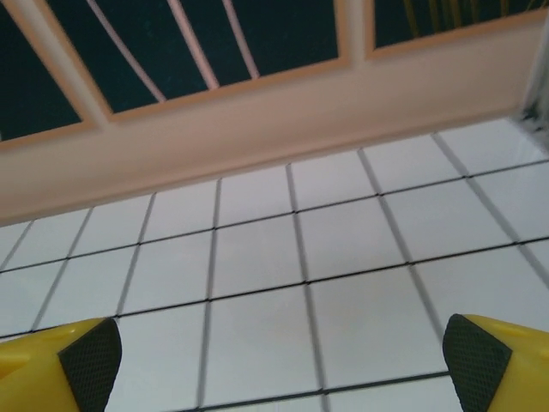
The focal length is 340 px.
Is the distance from the camera to pixel x=306, y=348 smaller than the distance from the camera to pixel x=430, y=156? True or false?
true
Does pixel x=462, y=112 lie beyond 60 cm of the camera? True or false?
false
What depth would a depth sensor at the camera report for pixel x=391, y=13 in cm?
about 39.4 cm
Is pixel x=337, y=79 in front of pixel x=311, y=238, as seen from the camera? True or false?
false
What's the range from the camera to pixel x=240, y=40 in cm?
about 40.4 cm
How far apart are pixel x=391, y=13 and pixel x=306, y=348 in real space, point to point in cm?
about 38.0 cm
